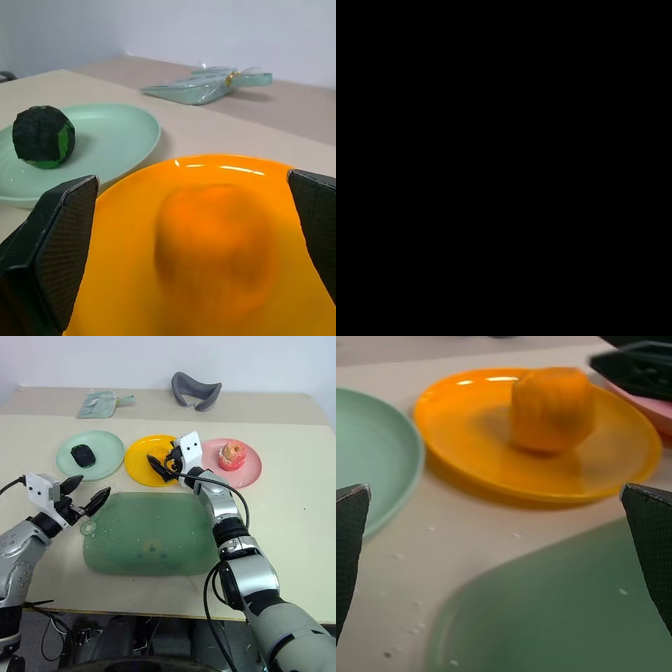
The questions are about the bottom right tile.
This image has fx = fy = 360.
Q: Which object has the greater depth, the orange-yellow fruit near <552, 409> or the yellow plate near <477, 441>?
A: The yellow plate is the more distant one.
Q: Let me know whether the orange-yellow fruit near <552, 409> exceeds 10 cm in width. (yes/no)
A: no
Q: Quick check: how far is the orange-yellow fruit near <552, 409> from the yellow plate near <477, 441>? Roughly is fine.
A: About 7 cm, straight-line.
